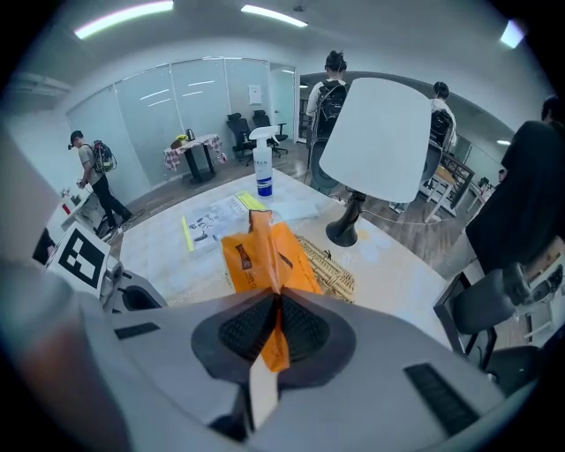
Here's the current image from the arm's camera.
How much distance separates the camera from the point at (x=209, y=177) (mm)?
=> roughly 2346 millimeters
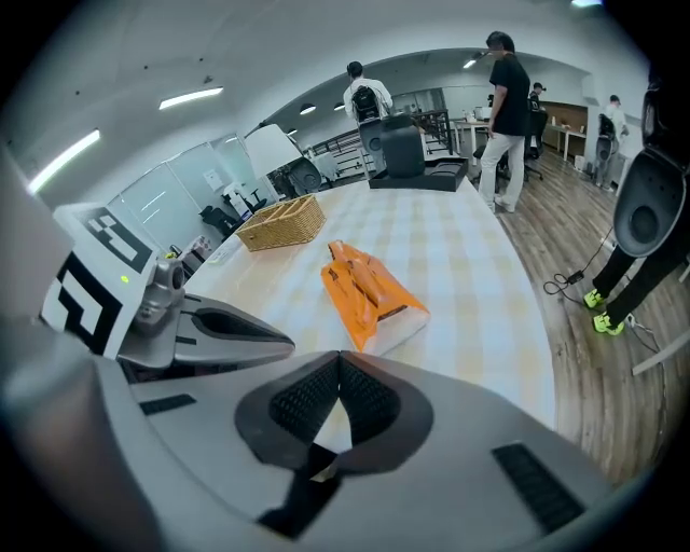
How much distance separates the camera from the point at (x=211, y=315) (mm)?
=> roughly 117 millimeters
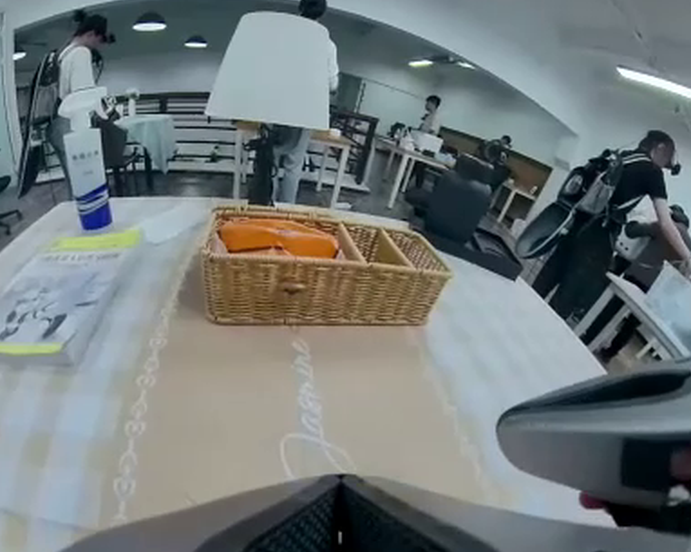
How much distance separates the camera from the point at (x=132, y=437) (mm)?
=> roughly 161 millimeters
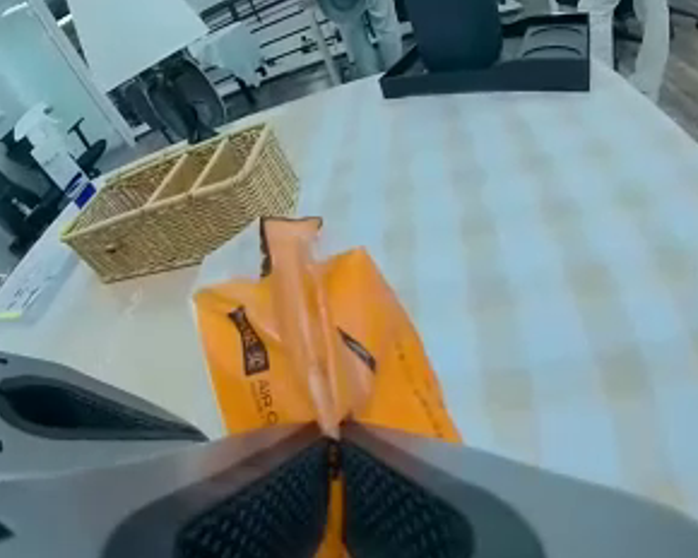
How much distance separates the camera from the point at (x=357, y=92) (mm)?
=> roughly 585 millimeters
